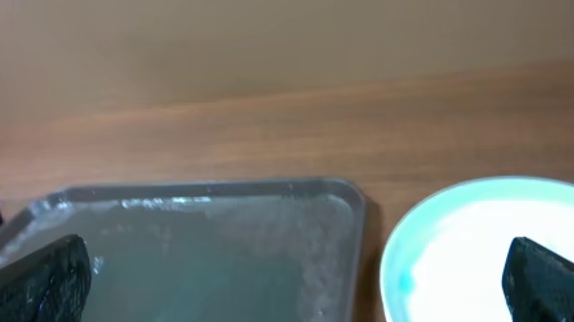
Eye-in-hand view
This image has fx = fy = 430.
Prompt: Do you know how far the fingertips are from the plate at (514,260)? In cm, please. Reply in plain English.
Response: Around 4.7cm, I'd say.

